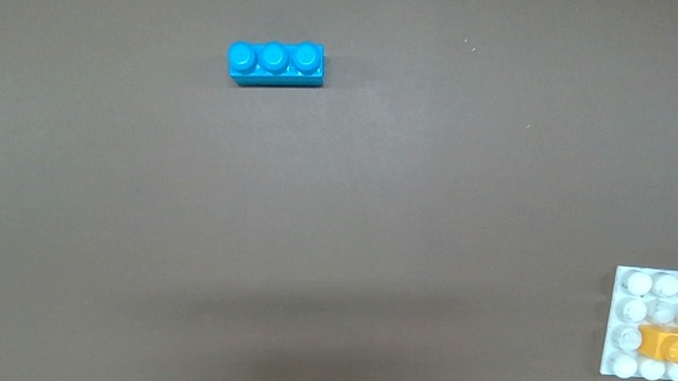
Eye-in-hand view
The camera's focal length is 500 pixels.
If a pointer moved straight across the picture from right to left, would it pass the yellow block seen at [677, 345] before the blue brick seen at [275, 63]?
yes

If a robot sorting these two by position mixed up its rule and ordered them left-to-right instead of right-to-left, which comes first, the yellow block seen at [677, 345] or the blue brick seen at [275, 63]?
the blue brick

